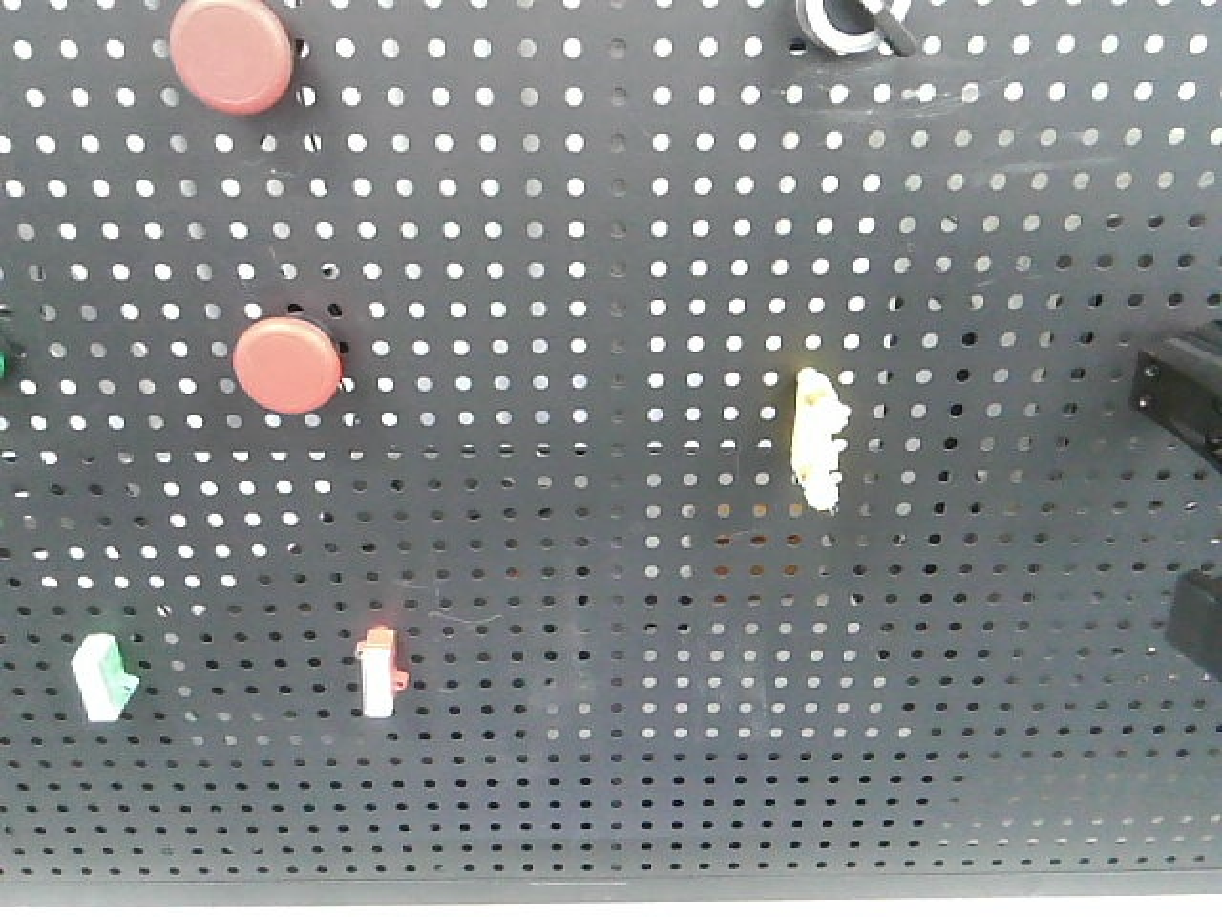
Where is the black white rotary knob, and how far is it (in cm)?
(831, 37), 31.9 cm
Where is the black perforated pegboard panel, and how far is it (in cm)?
(577, 270), 36.5 cm
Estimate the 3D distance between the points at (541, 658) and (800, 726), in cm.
13.5
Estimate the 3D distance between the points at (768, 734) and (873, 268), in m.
0.24
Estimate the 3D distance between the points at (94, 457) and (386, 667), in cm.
15.3
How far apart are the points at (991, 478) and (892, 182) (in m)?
0.14
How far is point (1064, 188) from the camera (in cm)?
35.7
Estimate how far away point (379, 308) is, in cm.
36.8
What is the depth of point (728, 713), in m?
0.46
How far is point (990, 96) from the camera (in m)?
0.34
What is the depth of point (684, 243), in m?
0.36
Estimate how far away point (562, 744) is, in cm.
47.1
